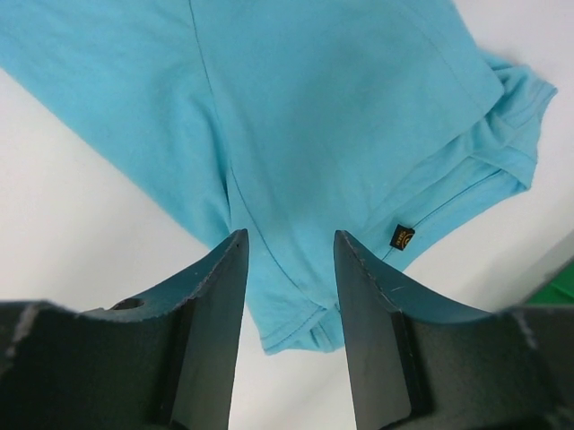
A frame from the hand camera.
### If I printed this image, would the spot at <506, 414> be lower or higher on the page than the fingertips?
lower

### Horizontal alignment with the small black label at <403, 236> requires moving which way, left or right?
right

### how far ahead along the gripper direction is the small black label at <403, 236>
around 2.2 inches

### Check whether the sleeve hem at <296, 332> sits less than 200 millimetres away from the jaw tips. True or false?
true

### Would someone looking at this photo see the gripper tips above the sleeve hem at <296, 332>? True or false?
true

